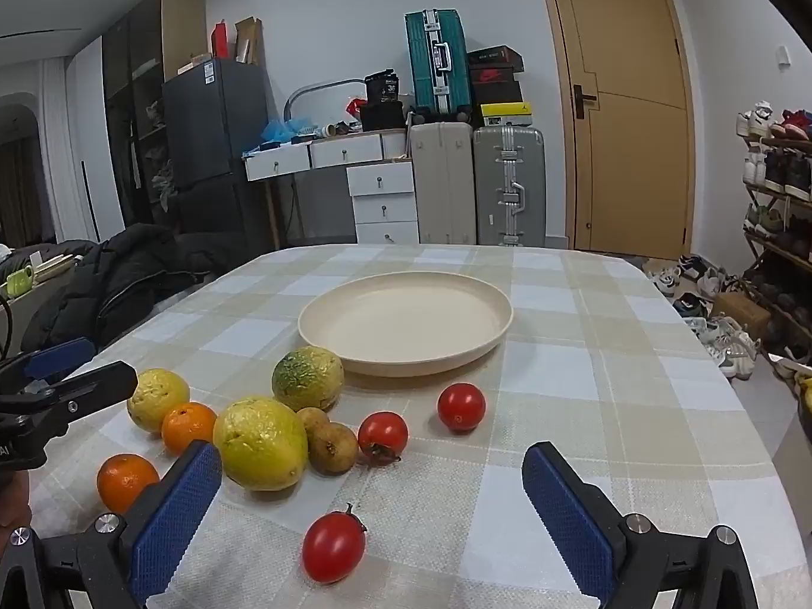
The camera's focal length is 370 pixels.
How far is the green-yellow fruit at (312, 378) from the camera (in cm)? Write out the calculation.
Actual size ≈ 4.8 cm
Edges: (272, 378), (343, 378)
Size in the image = 343 - 272 = 71 px
Distance from the camera = focal length * actual size / size in the image = 370 * 4.8 / 71 = 25.0 cm
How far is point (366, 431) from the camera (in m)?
0.20
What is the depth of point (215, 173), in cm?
204.8
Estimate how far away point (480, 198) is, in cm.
167.6
